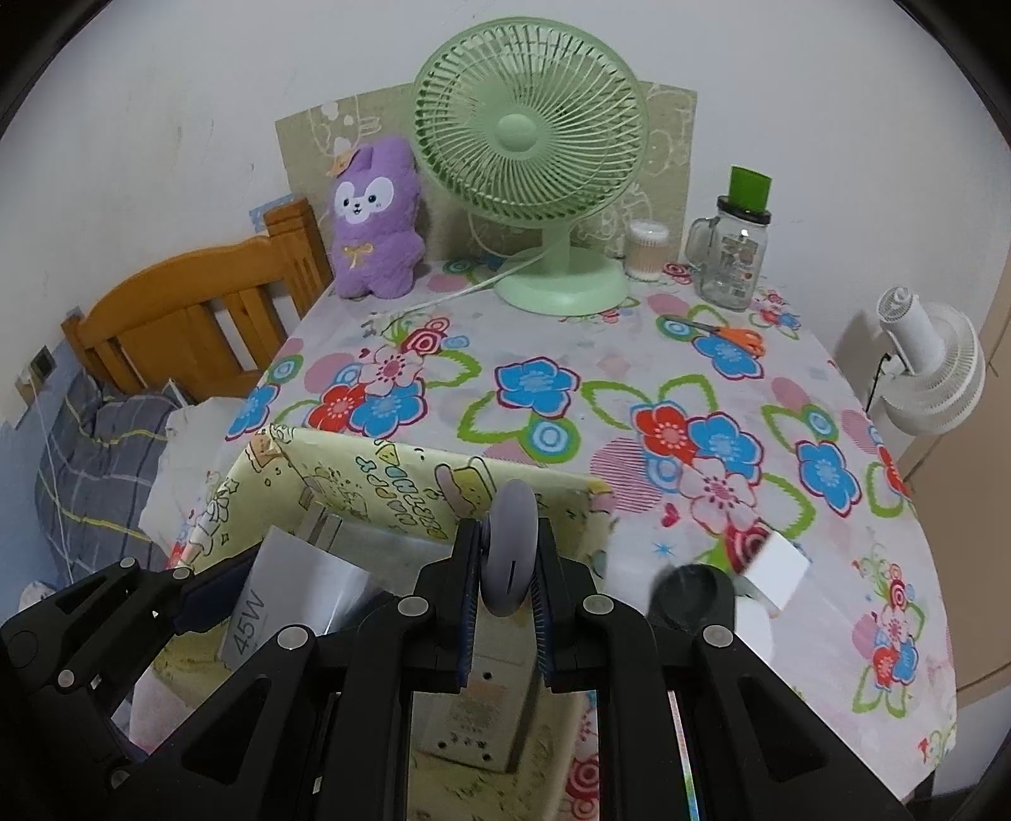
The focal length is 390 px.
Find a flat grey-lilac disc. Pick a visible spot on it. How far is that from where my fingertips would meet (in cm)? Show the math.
Where the fingertips would meet: at (505, 539), depth ≈ 12.9 cm
Flat grey-lilac disc: at (510, 543), depth ≈ 9.1 cm
Forward = object depth − fingertip depth = 9.1 − 12.9 = -3.8 cm
Right of the fingertips ≈ 0.1 cm
Down from the fingertips ≈ -1.0 cm
Total distance = √(forward² + right² + down²) = √((-3.8)² + 0.1² + (-1.0)²) = 3.9 cm
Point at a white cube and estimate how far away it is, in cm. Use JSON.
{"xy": [777, 564], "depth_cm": 19.3}
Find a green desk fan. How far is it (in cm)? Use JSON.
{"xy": [537, 145], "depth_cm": 25.3}
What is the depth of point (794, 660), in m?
0.17
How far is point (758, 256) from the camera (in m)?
0.37
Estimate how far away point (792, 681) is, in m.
0.16
